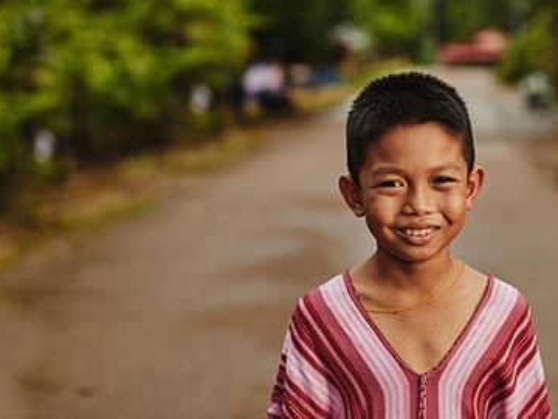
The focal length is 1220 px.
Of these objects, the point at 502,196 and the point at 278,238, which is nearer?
the point at 278,238

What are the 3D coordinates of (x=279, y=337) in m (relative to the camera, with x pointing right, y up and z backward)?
(0.00, -0.77, -7.34)

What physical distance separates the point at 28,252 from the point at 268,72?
65.4 ft

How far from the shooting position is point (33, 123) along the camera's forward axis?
12.6 m

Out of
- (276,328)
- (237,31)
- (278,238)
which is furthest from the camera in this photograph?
(237,31)

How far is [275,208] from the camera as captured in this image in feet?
45.1

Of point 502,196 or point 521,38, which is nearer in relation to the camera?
point 502,196

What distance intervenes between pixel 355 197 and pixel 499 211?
10.6 meters

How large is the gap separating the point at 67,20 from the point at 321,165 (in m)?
7.76

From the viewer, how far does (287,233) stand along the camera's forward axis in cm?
1179

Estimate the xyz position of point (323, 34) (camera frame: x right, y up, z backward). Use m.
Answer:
(1.07, 4.23, -29.74)

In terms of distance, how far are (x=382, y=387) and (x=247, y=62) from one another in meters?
25.1

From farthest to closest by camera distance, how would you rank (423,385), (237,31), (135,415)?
(237,31)
(135,415)
(423,385)

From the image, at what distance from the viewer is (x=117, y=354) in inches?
277

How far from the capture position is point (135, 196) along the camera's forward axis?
15147 mm

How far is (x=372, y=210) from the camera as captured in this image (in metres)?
2.59

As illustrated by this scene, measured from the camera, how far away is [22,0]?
36.3 ft

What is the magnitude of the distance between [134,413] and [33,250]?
535cm

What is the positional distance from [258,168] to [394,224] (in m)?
16.1

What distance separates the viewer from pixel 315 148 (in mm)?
22082

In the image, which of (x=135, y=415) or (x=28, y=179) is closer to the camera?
(x=135, y=415)

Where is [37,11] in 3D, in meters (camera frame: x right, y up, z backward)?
(-2.25, 1.84, -11.40)

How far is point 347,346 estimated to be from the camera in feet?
8.70
